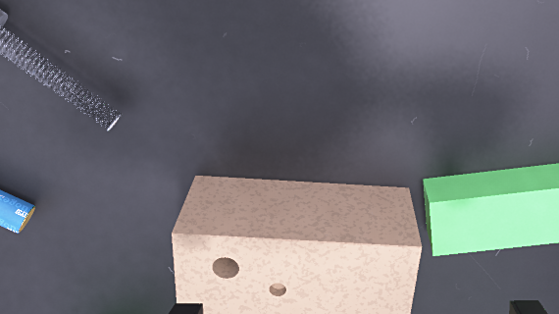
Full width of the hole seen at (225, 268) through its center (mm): 11
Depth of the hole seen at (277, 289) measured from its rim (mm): 4
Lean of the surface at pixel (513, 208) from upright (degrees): 90
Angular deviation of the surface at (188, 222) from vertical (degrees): 0
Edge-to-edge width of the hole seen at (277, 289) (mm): 7
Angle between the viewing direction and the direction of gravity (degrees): 30
